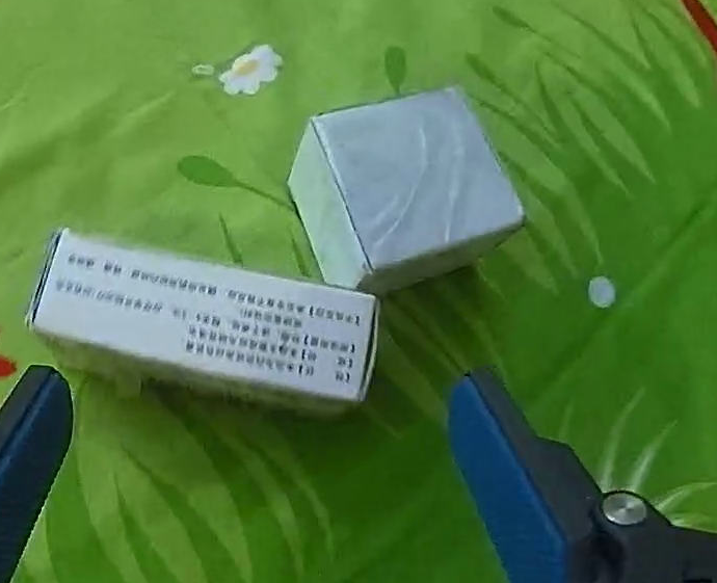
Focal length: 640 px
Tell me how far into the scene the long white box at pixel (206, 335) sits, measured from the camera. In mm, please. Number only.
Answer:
129
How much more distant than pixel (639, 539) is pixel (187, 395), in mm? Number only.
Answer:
82
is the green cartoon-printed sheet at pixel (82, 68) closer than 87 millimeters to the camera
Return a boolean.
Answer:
false
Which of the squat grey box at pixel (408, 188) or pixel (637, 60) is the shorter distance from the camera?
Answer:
squat grey box at pixel (408, 188)
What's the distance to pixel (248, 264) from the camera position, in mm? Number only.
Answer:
168
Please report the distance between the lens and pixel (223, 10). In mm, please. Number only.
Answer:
189
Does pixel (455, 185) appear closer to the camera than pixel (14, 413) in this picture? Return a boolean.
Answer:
false
